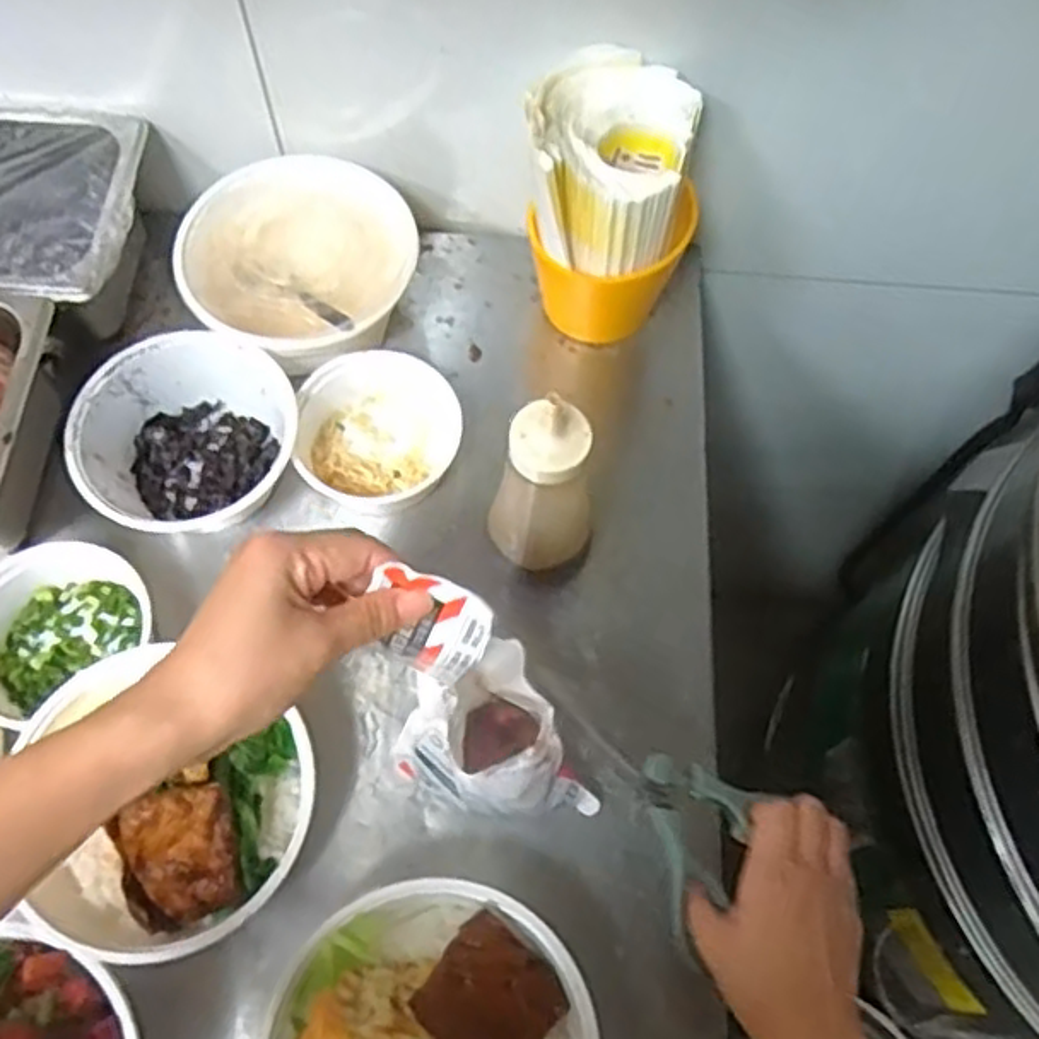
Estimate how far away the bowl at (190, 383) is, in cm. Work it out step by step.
Edges: (63, 431), (297, 431)
Physical size ≈ 15.8 cm
Size in the image = 297 - 63 = 234 px
Focal length ≈ 950 px
Distance from the camera = focal length · physical size / size in the image = 950 · 15.8 / 234 = 64.1 cm
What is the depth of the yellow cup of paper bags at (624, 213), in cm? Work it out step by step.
Edges: (609, 45), (609, 344)
Physical size ≈ 20.6 cm
Size in the image = 344 - 45 = 299 px
Distance from the camera = focal length · physical size / size in the image = 950 · 20.6 / 299 = 65.5 cm
